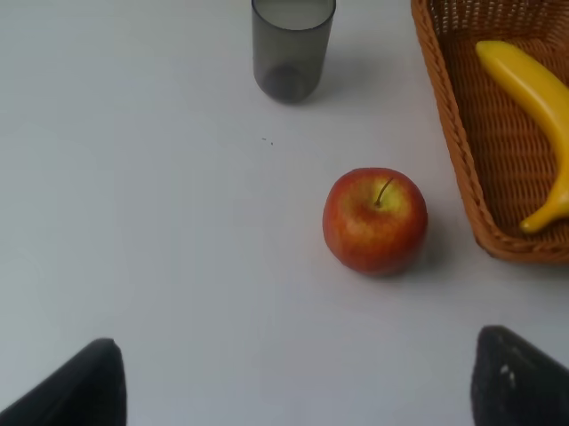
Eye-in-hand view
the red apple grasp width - 8 cm
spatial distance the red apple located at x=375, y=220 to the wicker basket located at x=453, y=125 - 11 cm
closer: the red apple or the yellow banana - the red apple
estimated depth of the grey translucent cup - 43 cm
